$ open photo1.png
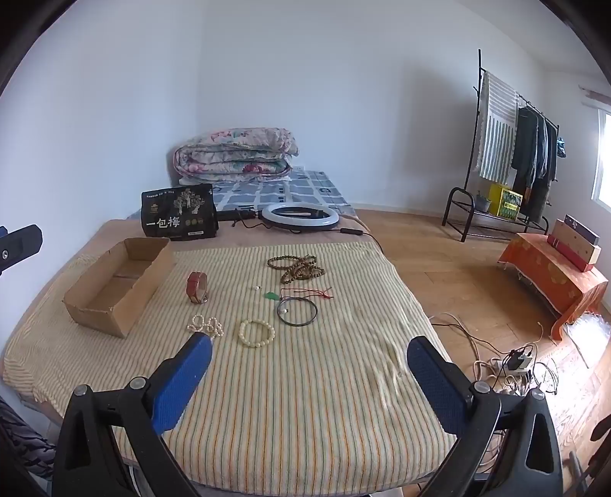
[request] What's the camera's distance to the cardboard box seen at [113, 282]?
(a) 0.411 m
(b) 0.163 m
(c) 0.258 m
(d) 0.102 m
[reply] (a)
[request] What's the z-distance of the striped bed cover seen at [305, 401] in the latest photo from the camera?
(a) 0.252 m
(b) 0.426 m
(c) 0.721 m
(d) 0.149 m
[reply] (a)
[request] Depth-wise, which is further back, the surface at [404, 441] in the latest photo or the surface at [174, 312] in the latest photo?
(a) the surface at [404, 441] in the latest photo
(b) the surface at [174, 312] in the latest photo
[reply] (b)
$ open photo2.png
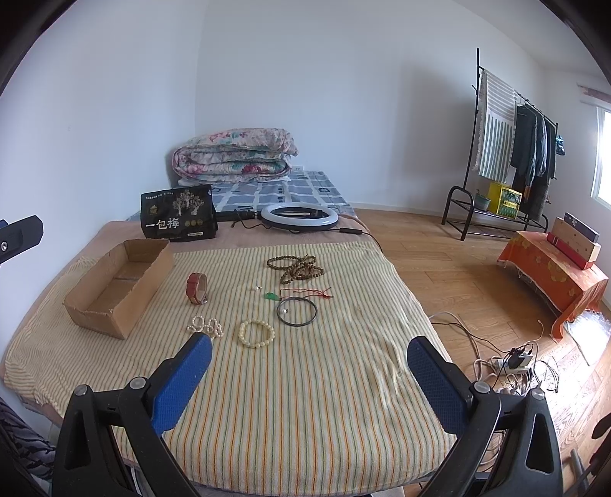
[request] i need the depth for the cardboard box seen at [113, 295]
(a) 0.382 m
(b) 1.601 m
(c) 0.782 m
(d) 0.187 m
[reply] (a)
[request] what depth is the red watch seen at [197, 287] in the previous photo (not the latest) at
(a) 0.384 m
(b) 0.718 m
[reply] (a)
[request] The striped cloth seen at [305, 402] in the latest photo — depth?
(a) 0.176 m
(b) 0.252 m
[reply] (b)
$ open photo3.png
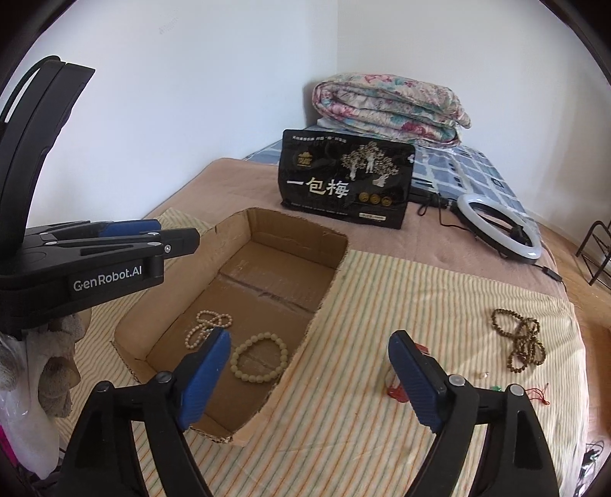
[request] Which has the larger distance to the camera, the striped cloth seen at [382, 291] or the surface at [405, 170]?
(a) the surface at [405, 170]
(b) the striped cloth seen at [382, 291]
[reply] (a)
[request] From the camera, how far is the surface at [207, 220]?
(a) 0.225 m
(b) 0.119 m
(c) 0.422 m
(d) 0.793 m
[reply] (c)
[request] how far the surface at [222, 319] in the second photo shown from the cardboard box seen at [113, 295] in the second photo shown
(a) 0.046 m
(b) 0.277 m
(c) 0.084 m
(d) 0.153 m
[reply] (b)
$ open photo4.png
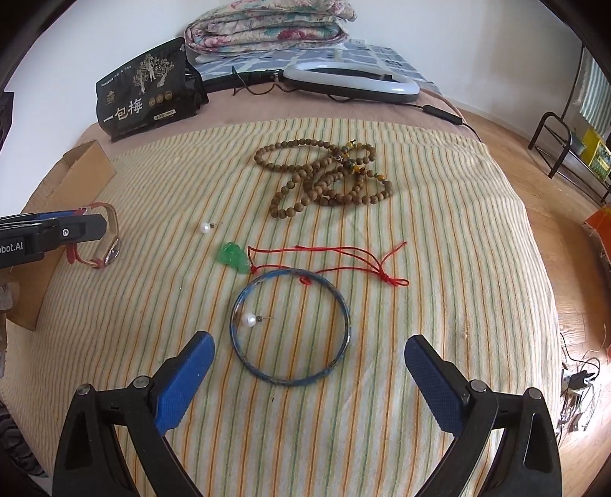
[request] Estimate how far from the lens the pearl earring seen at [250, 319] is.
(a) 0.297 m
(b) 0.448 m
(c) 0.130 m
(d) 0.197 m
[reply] (c)
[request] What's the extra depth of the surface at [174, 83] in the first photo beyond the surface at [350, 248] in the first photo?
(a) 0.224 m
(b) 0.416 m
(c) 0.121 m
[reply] (b)
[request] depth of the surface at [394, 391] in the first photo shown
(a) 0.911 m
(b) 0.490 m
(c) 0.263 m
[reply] (c)
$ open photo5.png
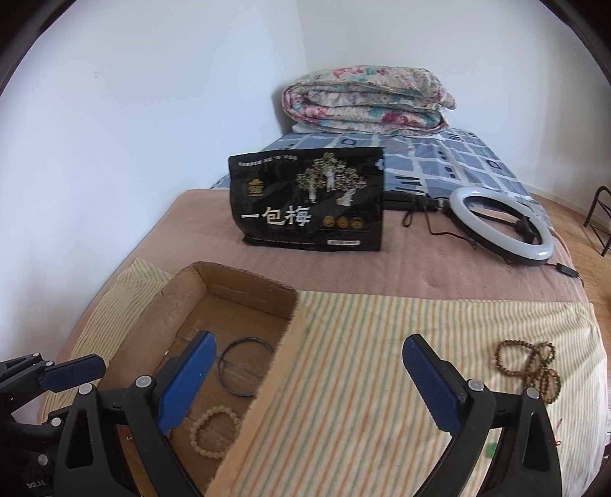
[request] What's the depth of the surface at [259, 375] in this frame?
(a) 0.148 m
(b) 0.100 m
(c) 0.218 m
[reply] (c)
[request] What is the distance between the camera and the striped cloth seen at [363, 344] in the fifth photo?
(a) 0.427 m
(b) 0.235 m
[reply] (b)
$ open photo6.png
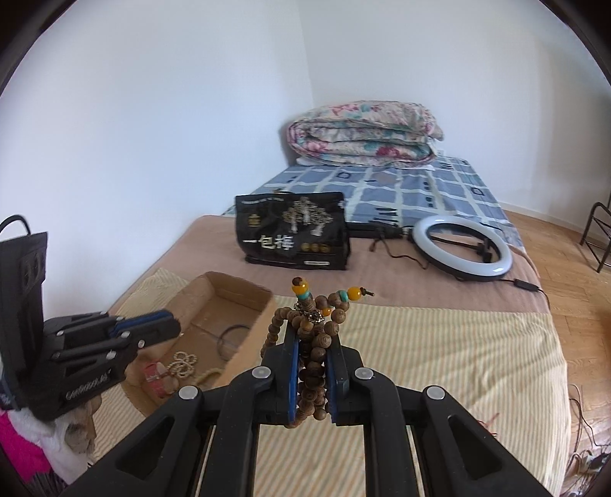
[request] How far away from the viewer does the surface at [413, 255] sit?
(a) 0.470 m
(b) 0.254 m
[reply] (a)
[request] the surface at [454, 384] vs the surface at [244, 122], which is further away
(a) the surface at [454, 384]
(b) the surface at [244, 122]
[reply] (b)
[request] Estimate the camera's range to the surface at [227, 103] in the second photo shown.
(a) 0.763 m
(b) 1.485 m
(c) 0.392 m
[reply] (b)
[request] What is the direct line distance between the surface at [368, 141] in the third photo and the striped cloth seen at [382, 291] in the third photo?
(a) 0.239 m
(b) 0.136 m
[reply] (a)
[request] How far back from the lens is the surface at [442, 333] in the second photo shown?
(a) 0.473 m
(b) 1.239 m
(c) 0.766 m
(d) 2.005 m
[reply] (c)
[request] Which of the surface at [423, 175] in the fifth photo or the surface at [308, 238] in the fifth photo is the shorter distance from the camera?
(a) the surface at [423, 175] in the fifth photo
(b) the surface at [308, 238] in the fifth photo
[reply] (b)
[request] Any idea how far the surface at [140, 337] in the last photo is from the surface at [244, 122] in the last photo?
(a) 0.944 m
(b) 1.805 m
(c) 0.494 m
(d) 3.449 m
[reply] (a)
